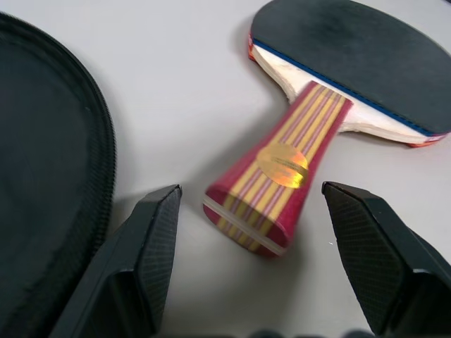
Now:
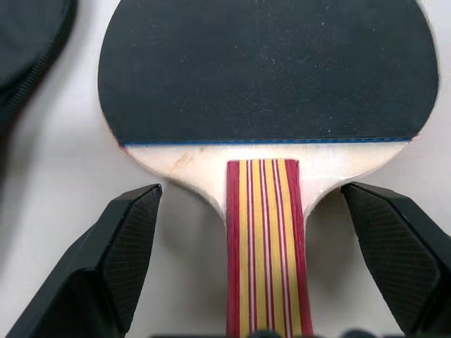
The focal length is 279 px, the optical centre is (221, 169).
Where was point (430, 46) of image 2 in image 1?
out of view
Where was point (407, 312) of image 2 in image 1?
on the gripper
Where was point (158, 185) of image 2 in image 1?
on the gripper
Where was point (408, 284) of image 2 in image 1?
on the gripper
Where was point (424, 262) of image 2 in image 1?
on the gripper
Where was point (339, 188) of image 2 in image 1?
on the gripper
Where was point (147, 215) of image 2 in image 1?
on the gripper
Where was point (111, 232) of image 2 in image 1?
on the gripper
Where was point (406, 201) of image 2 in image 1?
on the gripper
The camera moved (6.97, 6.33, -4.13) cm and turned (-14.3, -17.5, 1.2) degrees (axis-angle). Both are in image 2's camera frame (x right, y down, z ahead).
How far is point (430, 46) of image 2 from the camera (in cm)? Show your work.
Match in image 1: out of view, so can't triangulate
Depth ~ 11.2 cm
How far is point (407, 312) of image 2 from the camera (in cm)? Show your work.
Match in image 1: it moves with the camera, so can't triangulate
Depth ~ 6.8 cm
